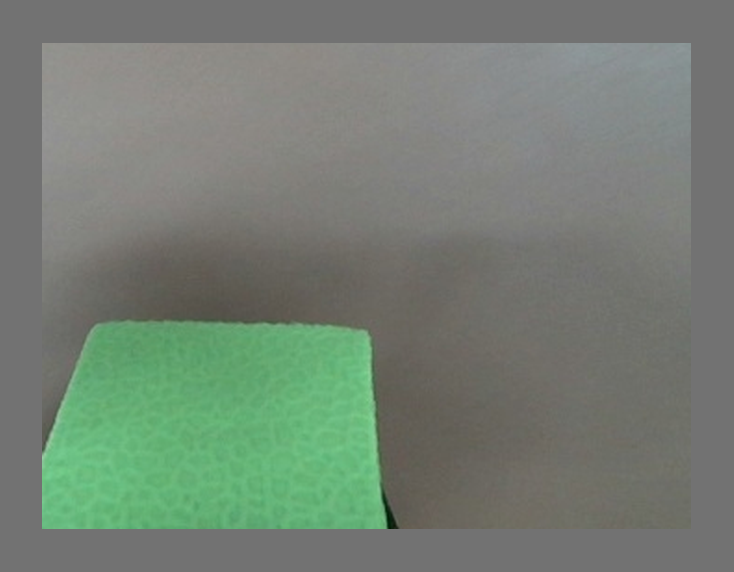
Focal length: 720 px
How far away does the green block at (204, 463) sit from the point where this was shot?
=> Roughly 11.7 centimetres from the viewpoint.
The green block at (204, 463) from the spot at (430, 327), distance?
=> roughly 16.5 centimetres
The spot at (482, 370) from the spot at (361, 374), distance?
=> Looks like 14.3 centimetres.
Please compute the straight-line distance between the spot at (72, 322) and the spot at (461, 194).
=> That's roughly 16.4 centimetres.
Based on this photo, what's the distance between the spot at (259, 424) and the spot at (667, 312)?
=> Somewhere around 18.7 centimetres.
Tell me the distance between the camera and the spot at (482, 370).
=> That's 27.6 centimetres.
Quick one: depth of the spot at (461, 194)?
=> Roughly 26.4 centimetres.
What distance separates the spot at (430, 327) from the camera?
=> About 27.4 centimetres from the camera.
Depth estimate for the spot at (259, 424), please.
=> I'd say 12.6 centimetres.
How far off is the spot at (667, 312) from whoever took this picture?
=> Estimated at 26.7 centimetres.
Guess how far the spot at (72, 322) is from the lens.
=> The spot at (72, 322) sits about 28.5 centimetres away.
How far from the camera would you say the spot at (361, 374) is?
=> About 14.0 centimetres.
